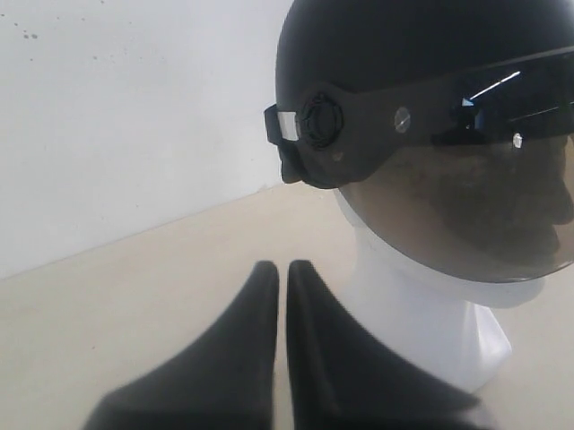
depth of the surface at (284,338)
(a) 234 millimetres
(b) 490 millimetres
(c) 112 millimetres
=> (c)
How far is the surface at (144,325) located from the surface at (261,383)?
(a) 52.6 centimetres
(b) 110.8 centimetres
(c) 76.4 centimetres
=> (a)
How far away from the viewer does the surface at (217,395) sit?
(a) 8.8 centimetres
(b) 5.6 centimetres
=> (b)
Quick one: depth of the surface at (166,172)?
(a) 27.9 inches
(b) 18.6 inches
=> (a)
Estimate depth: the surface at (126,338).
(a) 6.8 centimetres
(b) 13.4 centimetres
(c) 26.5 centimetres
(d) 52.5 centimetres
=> (d)
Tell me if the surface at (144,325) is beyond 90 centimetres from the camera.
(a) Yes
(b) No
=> (b)
